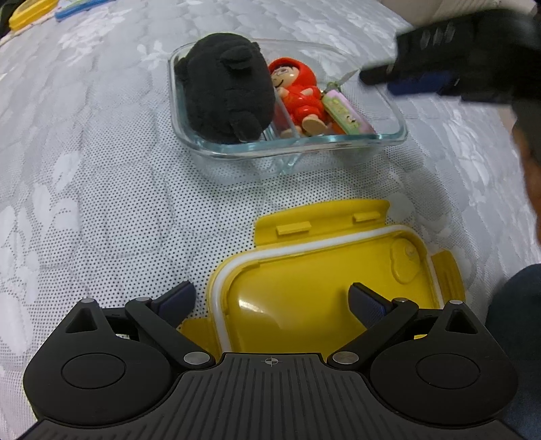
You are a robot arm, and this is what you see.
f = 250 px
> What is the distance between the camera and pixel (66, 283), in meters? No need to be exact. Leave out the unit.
0.13
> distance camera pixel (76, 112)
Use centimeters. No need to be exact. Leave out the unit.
18
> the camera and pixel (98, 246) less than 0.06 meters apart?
no
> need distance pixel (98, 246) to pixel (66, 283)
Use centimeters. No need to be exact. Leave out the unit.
4
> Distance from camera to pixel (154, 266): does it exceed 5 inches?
yes
